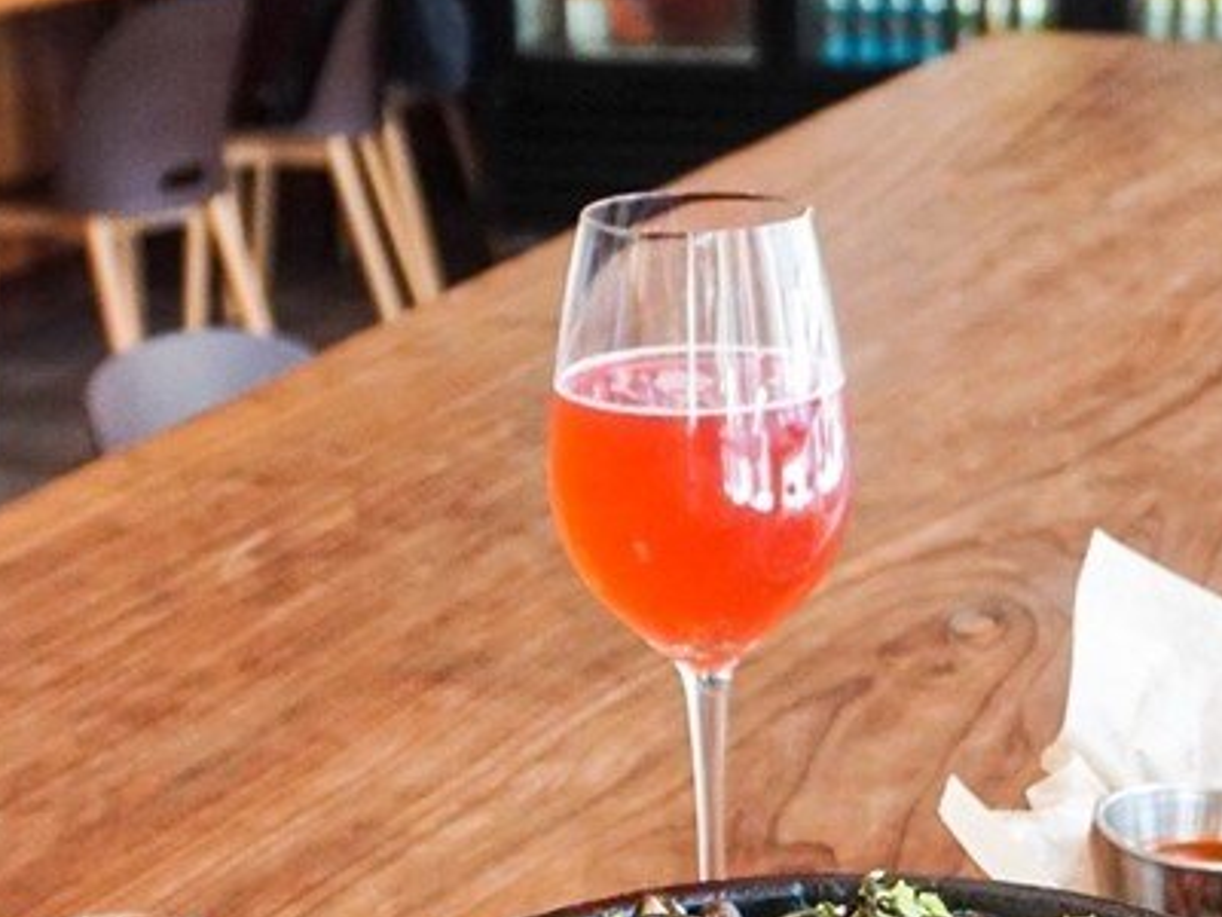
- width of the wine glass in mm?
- about 65 mm
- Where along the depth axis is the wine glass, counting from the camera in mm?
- about 1075 mm
